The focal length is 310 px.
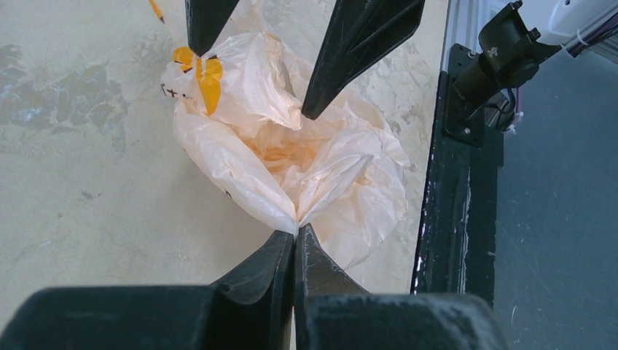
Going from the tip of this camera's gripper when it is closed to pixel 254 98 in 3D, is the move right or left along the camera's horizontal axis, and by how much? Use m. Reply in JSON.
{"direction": "left", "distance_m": 0.021}

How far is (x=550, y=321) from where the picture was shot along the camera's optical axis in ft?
1.342

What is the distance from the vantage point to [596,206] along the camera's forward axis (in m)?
0.516

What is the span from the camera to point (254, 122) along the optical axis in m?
0.154

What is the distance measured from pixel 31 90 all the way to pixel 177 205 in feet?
0.646

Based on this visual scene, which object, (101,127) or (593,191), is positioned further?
(593,191)

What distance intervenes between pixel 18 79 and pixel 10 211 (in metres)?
0.145

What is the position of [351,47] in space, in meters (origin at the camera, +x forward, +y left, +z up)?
(0.149, -0.018, 0.062)

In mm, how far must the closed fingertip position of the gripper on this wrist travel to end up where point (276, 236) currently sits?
28

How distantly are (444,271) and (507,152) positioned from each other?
0.242 meters

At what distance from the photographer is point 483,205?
17.54 inches

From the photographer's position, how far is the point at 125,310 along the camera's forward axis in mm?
32

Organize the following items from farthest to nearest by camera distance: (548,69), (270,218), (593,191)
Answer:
(548,69) → (593,191) → (270,218)

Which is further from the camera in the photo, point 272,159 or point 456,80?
point 456,80

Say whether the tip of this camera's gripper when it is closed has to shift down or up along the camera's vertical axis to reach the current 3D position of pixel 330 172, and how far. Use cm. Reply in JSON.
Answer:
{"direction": "up", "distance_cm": 2.7}

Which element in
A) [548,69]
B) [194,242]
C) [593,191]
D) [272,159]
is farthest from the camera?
[548,69]

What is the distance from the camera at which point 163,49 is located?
393 millimetres

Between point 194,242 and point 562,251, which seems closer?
point 194,242

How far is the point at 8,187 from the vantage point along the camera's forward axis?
0.962ft

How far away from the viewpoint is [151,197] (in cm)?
32.7

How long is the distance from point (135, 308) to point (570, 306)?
56.8 centimetres

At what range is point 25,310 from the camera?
3.2 centimetres

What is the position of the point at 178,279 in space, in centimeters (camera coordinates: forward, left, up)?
(30.8, 13.4, -10.1)

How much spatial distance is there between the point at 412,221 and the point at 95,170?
373 millimetres

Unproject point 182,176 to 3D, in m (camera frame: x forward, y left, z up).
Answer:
(0.344, 0.145, 0.001)

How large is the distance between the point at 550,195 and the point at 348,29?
515 millimetres

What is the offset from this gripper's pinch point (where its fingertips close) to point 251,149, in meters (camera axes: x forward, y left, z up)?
(0.009, 0.023, 0.038)
